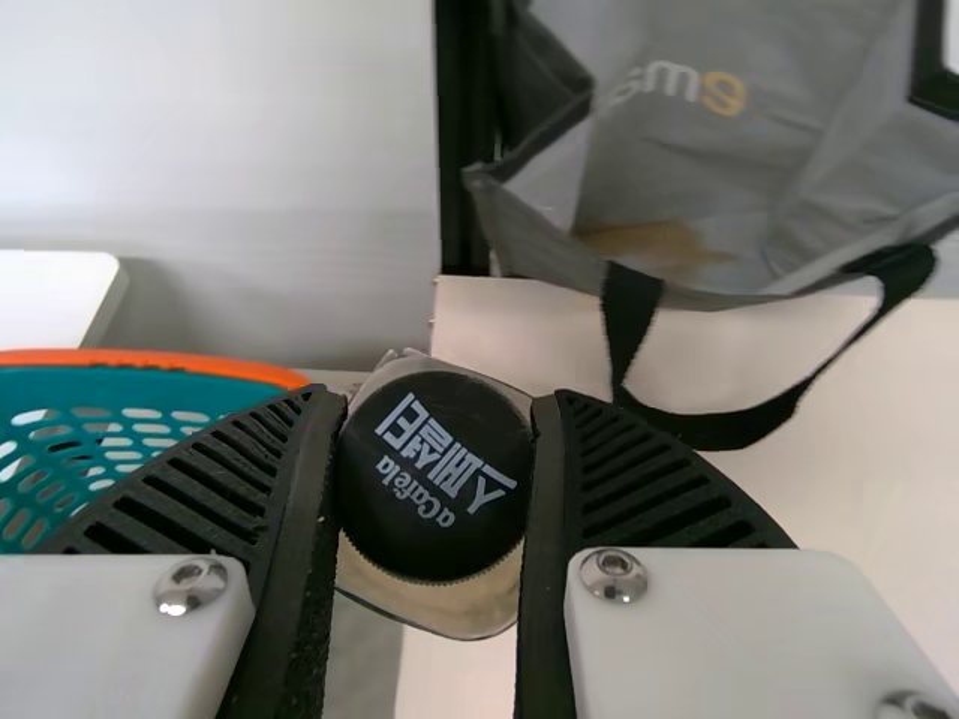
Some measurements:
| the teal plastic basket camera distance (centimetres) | 41.2 |
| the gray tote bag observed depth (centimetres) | 54.3 |
